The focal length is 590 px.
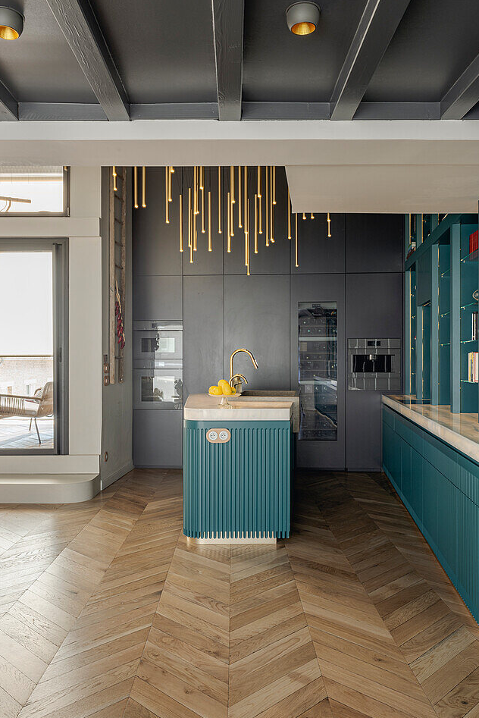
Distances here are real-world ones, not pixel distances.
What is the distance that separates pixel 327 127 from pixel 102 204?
368 cm

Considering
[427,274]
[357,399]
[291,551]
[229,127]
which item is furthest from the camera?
[357,399]

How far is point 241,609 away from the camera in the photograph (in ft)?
10.8

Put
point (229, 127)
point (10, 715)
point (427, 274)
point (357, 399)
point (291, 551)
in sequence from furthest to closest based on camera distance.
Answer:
point (357, 399) → point (427, 274) → point (291, 551) → point (229, 127) → point (10, 715)

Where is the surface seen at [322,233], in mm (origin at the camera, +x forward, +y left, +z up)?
(7166, -1009, 1531)

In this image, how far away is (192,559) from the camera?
163 inches

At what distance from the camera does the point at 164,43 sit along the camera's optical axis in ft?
7.83

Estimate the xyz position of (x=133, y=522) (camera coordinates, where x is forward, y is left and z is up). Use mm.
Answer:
(5053, 916, -1401)

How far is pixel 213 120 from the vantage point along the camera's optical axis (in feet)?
9.73

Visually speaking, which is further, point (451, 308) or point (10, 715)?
point (451, 308)

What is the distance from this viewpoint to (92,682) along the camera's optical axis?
2.55 meters

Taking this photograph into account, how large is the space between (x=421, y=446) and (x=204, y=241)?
12.8 ft

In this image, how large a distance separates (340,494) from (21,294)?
12.8 feet

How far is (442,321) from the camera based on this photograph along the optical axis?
18.3 ft

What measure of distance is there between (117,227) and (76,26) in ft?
15.5

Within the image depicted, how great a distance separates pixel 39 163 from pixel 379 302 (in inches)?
186

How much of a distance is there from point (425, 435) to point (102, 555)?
100.0 inches

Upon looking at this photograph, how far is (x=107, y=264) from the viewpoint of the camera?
627 centimetres

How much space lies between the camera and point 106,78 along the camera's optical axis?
2.53 meters

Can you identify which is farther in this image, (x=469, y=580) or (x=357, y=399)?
(x=357, y=399)

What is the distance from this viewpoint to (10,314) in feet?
20.2

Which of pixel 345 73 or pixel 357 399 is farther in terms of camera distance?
pixel 357 399

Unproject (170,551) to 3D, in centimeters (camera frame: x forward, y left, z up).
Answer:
(428, 51, -140)
